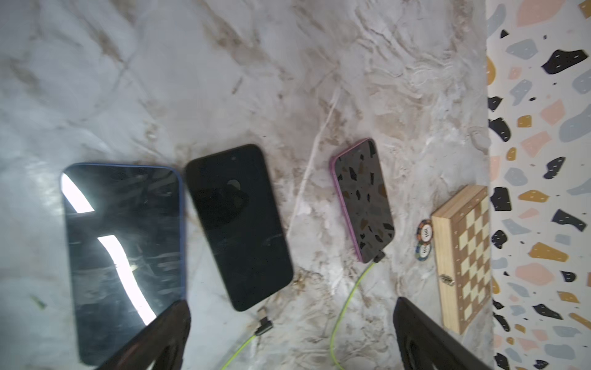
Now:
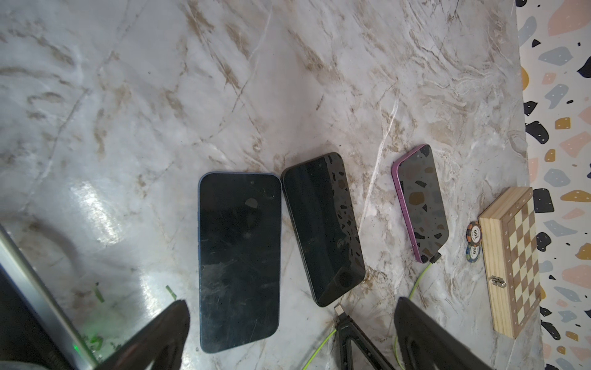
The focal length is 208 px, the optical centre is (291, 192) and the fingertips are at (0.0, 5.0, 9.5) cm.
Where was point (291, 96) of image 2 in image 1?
[197, 75]
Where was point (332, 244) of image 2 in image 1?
[252, 245]
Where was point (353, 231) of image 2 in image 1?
[278, 231]
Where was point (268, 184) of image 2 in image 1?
[163, 179]
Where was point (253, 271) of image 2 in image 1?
[147, 276]
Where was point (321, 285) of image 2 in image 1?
[238, 289]
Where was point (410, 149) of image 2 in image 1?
[353, 143]
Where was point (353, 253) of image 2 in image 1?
[279, 254]
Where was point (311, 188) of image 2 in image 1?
[223, 184]
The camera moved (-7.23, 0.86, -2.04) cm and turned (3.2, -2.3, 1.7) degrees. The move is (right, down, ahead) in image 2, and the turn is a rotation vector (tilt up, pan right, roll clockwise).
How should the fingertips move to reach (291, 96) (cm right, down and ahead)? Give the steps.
In image 1: (197, 75)
Lens distortion: small
Corrected for the turn = (197, 75) rotated by (-3.2, 2.3, -1.7) degrees = (206, 94)
Parallax in x = 206 - 291 = -85 px
Pixels from centre = 206 - 291 = -85 px
Depth = (focal length * move right - pixels from centre * move ahead) / parallax = (208 * (-7.23) - (-85) * (-2.04)) / (-85) = (-1503.84 - 173.4) / (-85) = -1677.24 / (-85) = 19.7 cm
Right of the camera ~ -0.1 cm
Down from the camera ~ -8.5 cm
From the fingertips = (right, down, depth) - fingertips = (-0.1, -8.5, 19.7) - (0.0, 5.0, 9.5) = (-0.1, -13.5, 10.2) cm
Between the fingers? no
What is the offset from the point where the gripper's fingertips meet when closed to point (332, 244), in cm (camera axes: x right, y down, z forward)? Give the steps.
In image 1: (252, 245)
Lens distortion: small
Corrected for the turn = (252, 245) rotated by (-3.2, 2.3, -1.7) degrees = (262, 258)
Parallax in x = 262 - 332 = -70 px
Pixels from centre = 262 - 291 = -29 px
Depth = (focal length * move right - pixels from centre * move ahead) / parallax = (208 * (-7.23) - (-29) * (-2.04)) / (-70) = (-1503.84 - 59.16) / (-70) = -1563 / (-70) = 22.3 cm
Right of the camera ~ 4.3 cm
Down from the camera ~ 5.2 cm
From the fingertips = (right, down, depth) - fingertips = (4.3, 5.2, 22.3) - (0.0, 5.0, 9.5) = (4.3, 0.2, 12.8) cm
Between the fingers? no
